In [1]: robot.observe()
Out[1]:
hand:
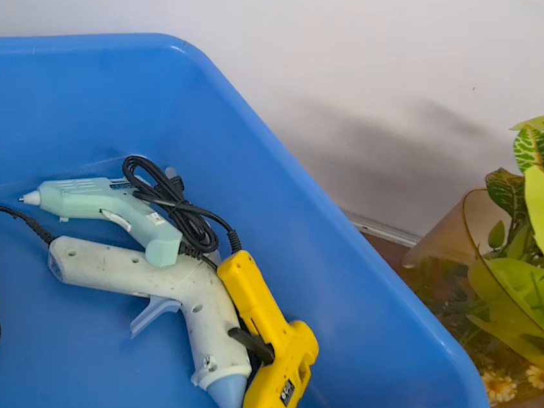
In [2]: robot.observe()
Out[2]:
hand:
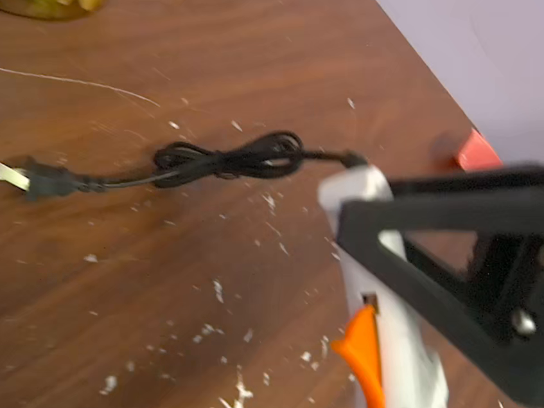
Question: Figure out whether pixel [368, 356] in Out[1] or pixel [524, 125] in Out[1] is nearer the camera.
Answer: pixel [524, 125] in Out[1]

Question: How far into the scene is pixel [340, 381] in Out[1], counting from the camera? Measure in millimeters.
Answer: 375

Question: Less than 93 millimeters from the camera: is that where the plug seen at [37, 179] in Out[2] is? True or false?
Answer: false

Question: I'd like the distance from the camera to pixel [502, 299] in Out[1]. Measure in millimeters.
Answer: 345

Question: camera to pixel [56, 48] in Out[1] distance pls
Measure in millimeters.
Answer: 313

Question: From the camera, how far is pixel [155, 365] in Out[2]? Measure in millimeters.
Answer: 228

